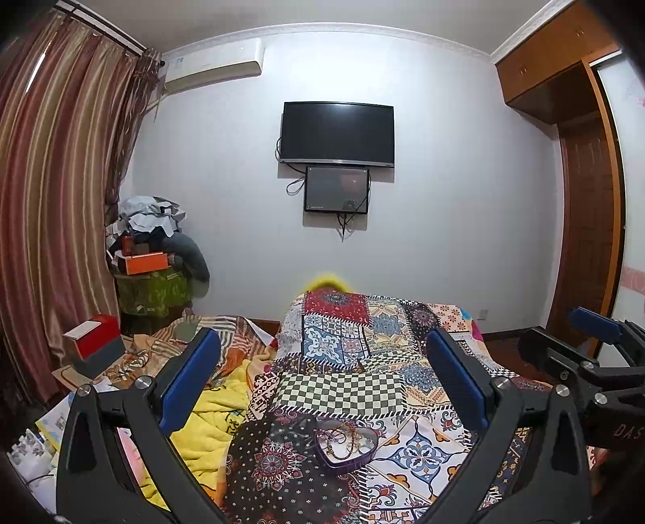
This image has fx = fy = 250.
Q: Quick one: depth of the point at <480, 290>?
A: Approximately 1636 mm
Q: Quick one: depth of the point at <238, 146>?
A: Approximately 1511 mm
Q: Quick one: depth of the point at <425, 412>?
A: Approximately 367 mm
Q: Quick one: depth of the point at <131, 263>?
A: Approximately 1108 mm
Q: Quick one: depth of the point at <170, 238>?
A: Approximately 1326 mm
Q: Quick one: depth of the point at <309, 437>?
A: Approximately 336 mm
